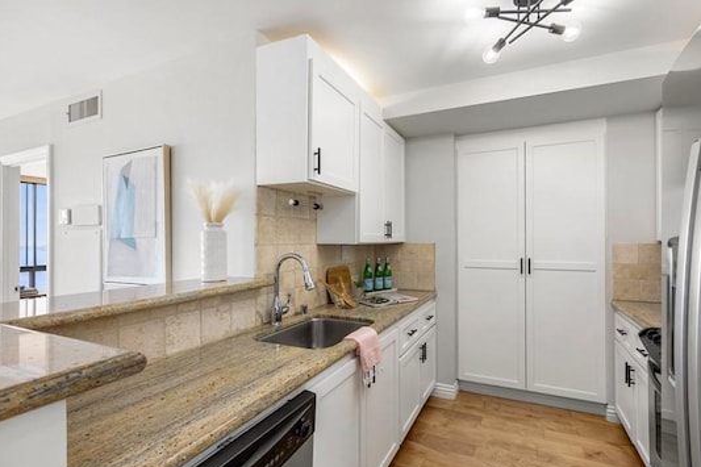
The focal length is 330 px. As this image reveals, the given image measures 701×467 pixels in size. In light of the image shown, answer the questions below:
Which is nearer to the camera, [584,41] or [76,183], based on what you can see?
[584,41]

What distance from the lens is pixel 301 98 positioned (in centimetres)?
168

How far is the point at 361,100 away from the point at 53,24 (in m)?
1.65

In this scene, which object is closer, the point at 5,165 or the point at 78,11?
the point at 78,11

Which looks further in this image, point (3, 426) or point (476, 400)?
point (476, 400)

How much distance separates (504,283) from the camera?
266 cm

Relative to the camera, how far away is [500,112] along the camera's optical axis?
2316mm

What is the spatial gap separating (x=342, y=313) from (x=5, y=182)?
3444 millimetres

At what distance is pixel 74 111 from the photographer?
104 inches

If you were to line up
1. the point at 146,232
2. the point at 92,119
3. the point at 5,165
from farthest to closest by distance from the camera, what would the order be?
1. the point at 5,165
2. the point at 92,119
3. the point at 146,232

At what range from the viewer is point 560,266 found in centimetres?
246

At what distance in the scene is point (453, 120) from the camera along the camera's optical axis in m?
2.51

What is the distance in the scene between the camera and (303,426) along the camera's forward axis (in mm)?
1076

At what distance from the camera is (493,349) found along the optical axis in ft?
8.79

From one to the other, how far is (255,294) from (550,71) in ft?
7.27

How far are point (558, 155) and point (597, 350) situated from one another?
151cm

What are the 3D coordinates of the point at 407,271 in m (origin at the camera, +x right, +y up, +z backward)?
(0.53, -0.35, -2.95)

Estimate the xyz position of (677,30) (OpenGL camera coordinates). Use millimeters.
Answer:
(1752, 1078, -1640)

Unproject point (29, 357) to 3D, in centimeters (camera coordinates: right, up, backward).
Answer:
(-44, -17, -50)

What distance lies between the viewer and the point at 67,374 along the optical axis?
1.45 feet

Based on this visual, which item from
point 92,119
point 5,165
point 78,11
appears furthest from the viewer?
point 5,165

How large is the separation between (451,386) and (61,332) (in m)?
2.60

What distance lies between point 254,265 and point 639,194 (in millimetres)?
2671
